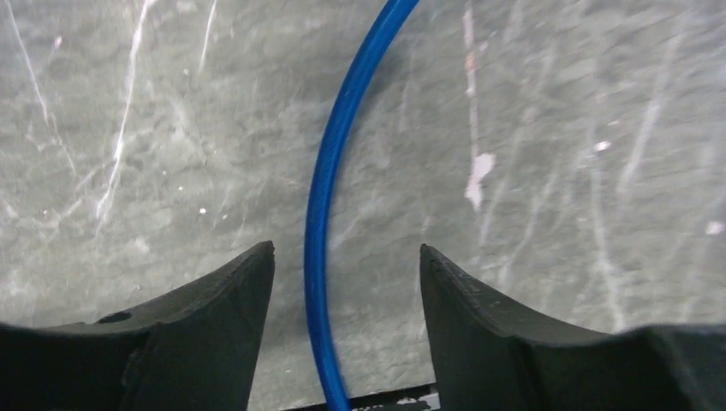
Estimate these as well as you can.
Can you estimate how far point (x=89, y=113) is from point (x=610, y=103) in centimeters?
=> 28 centimeters
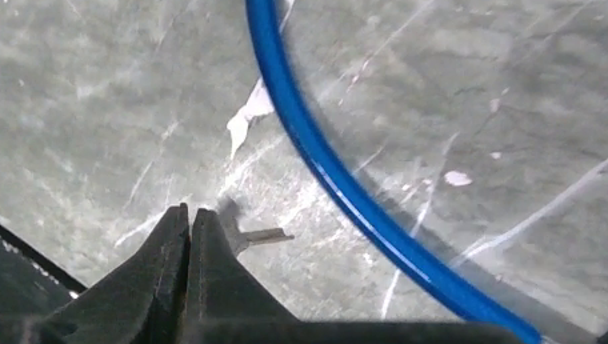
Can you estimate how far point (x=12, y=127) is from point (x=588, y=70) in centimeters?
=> 26 centimeters
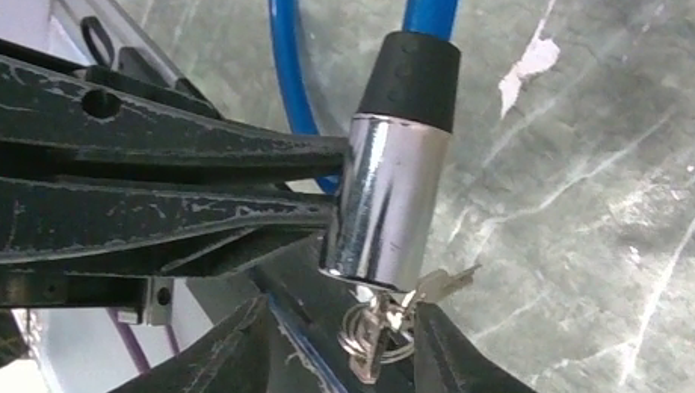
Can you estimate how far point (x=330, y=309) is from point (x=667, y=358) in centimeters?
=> 18 centimeters
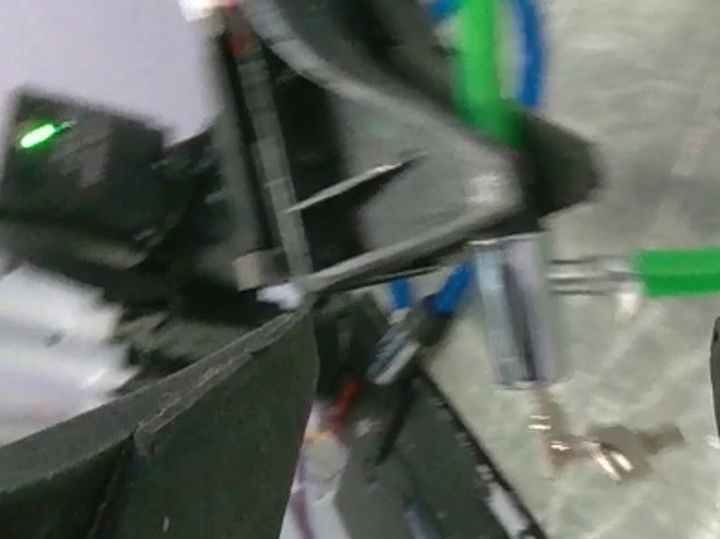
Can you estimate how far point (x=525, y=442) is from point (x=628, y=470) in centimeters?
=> 9 centimeters
